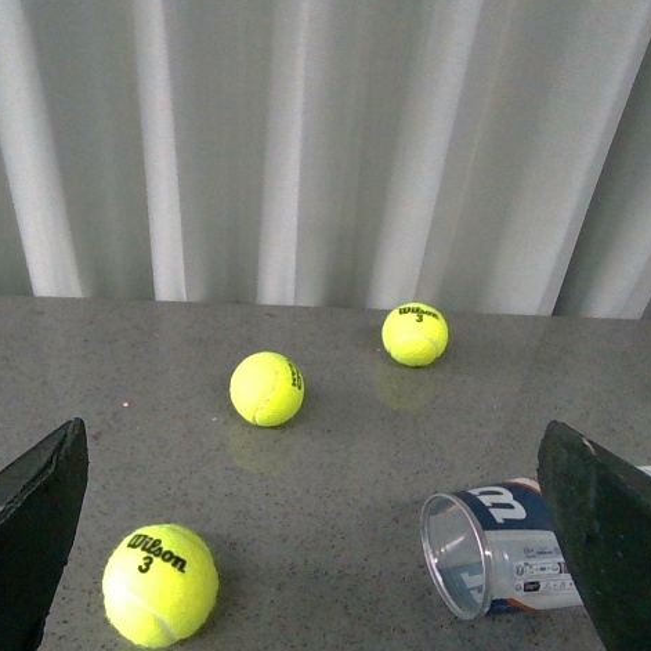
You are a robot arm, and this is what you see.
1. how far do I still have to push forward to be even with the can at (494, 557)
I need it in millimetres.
124 millimetres
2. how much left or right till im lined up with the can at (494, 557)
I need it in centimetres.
Right by 12.4 centimetres
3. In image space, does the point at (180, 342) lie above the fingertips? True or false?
True
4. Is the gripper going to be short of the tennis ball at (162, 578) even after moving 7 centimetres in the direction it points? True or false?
True
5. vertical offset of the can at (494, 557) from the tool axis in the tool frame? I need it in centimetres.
Down by 19.6 centimetres
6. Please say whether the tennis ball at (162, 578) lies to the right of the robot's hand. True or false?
False
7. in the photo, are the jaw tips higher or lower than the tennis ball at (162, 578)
Higher
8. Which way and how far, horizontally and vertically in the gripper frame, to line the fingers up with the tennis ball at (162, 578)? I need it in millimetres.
Left by 62 millimetres, down by 207 millimetres
